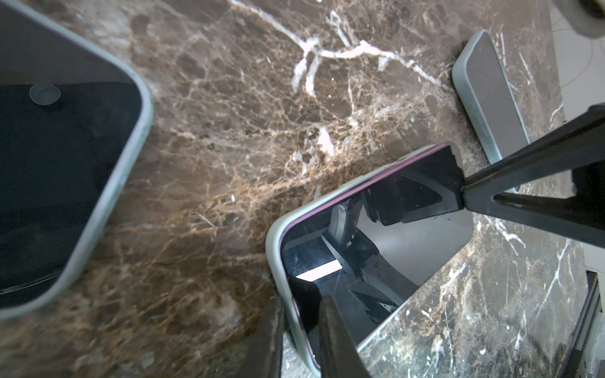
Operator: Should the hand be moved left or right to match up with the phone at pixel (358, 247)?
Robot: Right
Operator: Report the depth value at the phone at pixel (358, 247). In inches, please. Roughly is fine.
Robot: 4 inches
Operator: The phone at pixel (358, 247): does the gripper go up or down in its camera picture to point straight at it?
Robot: Up
